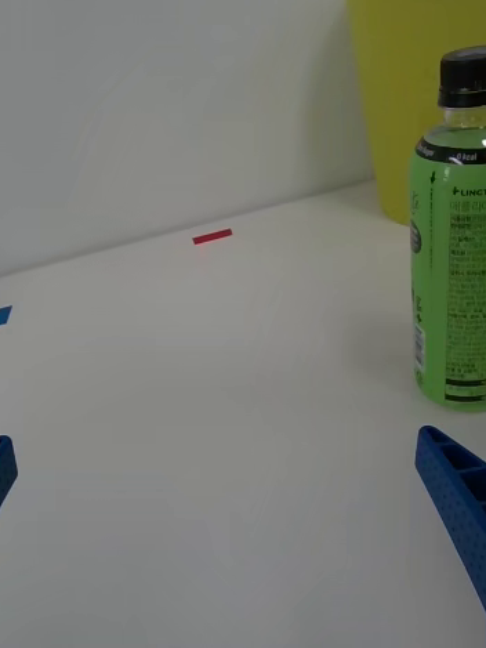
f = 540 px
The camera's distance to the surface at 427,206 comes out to 27.9 cm.
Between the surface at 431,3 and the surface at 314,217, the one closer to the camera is the surface at 431,3.
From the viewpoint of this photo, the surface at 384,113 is 49.5 cm away.
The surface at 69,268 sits 63.2 cm from the camera.
